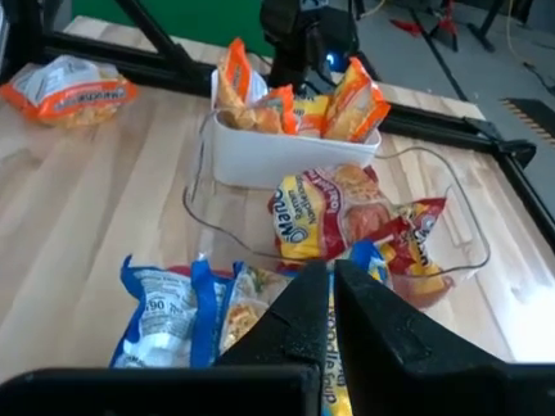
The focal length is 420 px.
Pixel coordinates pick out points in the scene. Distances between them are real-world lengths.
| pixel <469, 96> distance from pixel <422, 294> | 3250 mm. |
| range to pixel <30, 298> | 341 mm. |
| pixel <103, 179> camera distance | 458 mm. |
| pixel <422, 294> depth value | 360 mm. |
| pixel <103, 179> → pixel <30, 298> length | 156 mm. |
